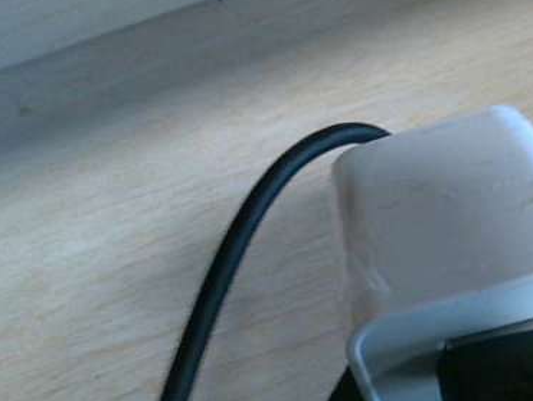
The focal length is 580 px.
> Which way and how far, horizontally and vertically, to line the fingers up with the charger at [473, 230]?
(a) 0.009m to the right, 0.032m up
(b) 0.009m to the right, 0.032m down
(a) 0.009m to the right, 0.032m up
